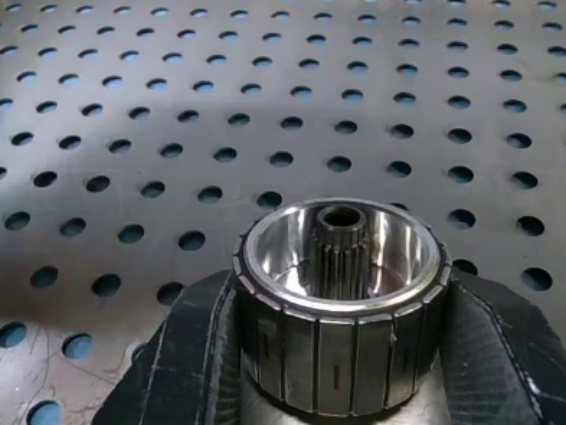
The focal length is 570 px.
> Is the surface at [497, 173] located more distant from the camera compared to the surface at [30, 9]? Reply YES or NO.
NO
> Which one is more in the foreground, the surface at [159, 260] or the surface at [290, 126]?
the surface at [159, 260]
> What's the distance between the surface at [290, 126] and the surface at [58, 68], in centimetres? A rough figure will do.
9 cm
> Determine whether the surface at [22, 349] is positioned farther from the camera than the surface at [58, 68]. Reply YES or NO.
NO
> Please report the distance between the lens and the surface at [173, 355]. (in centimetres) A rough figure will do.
7 cm
